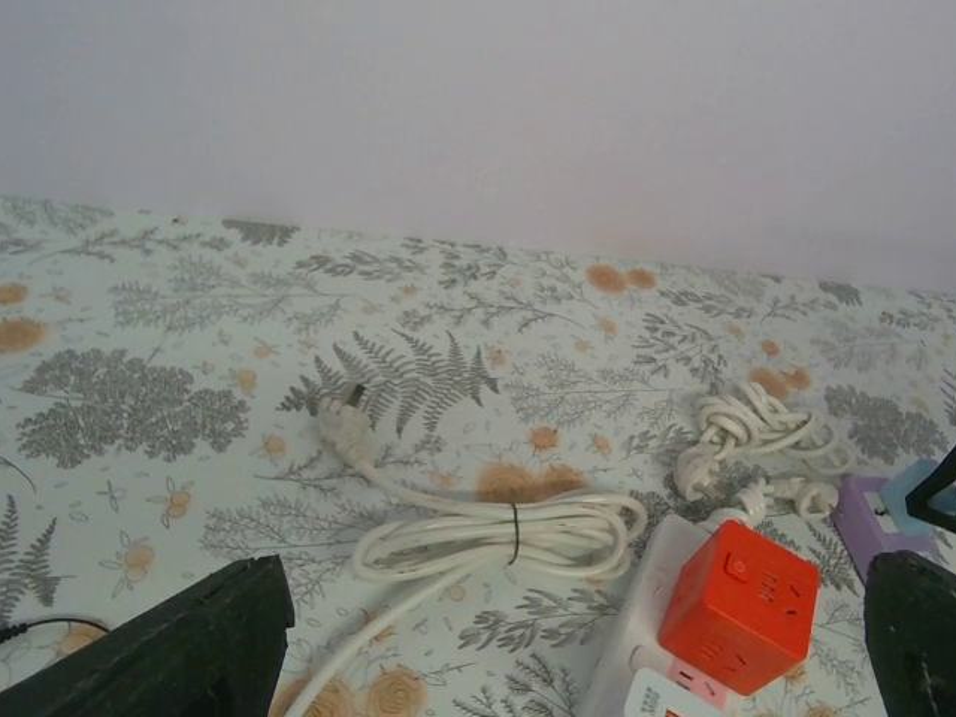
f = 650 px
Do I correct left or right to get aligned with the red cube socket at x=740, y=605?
Right.
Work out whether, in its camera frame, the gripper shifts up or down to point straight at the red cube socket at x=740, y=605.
Down.
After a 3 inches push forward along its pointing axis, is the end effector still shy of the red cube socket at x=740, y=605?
Yes.
